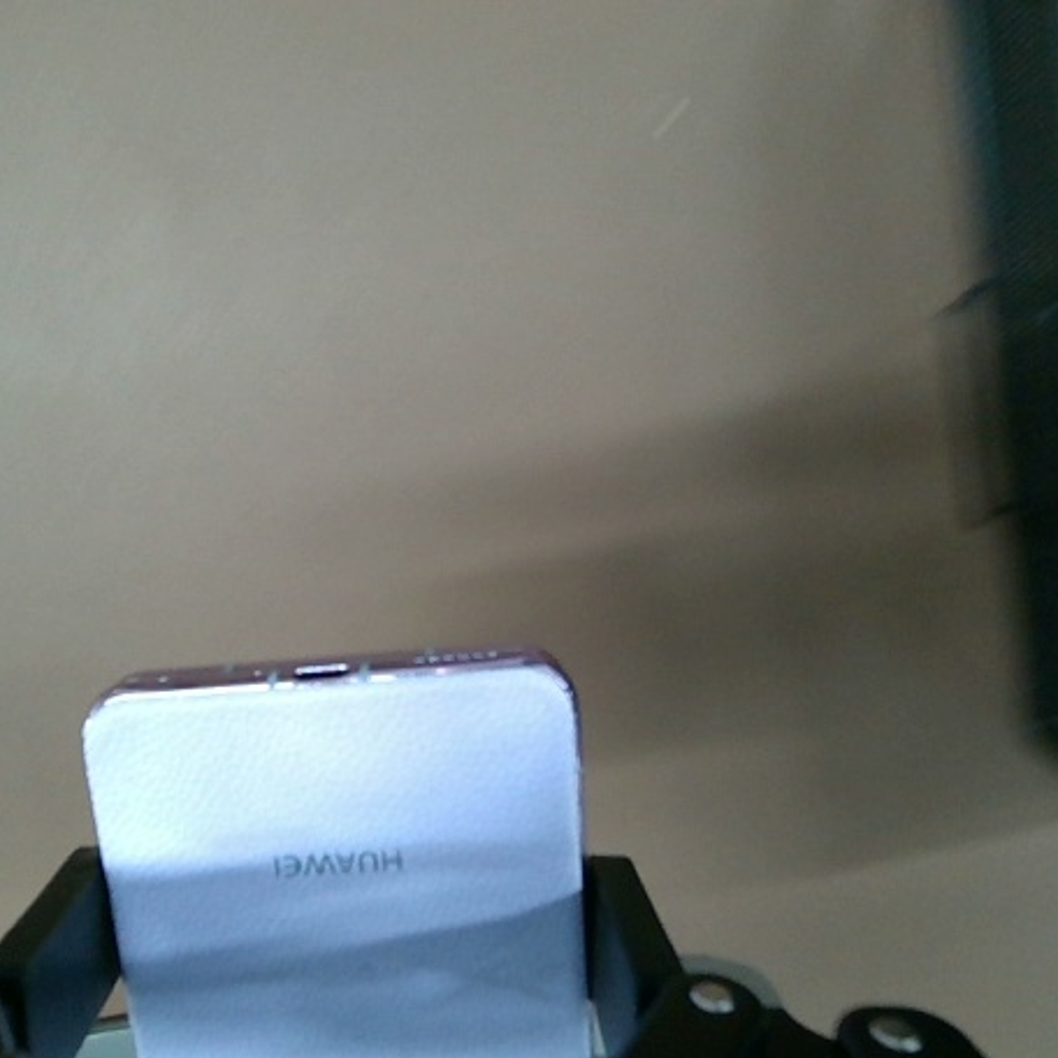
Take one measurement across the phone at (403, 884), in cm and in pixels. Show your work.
Actual span ≈ 7.3 cm
Endpoints: (113, 896), (581, 877)
Span in the image = √((581 − 113)² + (896 − 877)²) = 468 px
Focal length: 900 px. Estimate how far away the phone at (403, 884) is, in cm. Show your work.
Depth = focal length × actual span ÷ span in the image = 900 × 7.3 ÷ 468 = 14.0 cm
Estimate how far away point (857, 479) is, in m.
0.361
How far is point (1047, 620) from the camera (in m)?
0.353
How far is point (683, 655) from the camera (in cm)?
37.9
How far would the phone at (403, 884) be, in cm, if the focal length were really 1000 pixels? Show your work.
Depth = focal length × actual span ÷ span in the image = 1000 × 7.3 ÷ 468 = 15.6 cm
